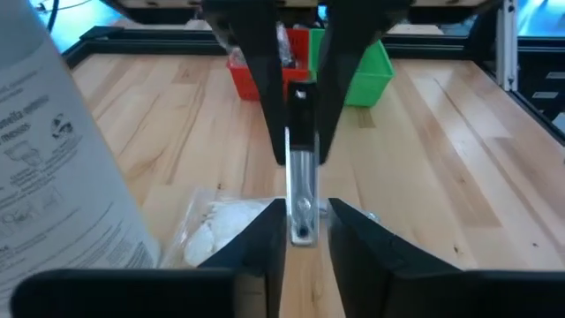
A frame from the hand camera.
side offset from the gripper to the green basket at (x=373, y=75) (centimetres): right 10.5
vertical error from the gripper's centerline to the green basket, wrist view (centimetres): up 3.4
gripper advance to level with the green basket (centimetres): 29.1
